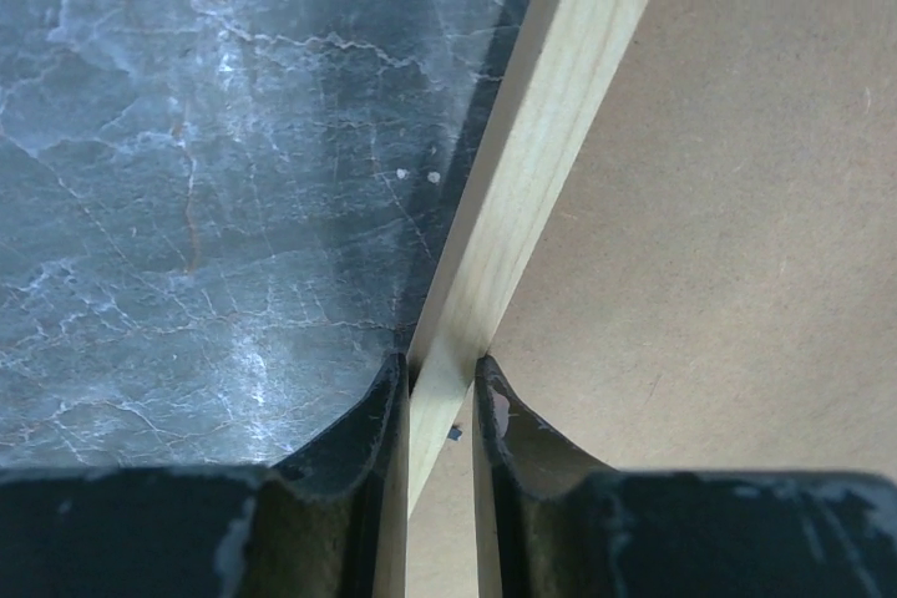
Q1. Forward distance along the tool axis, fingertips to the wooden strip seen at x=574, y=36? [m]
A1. 0.018m from the fingertips.

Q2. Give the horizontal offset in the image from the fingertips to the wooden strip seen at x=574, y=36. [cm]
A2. Something like 2.5cm to the right.

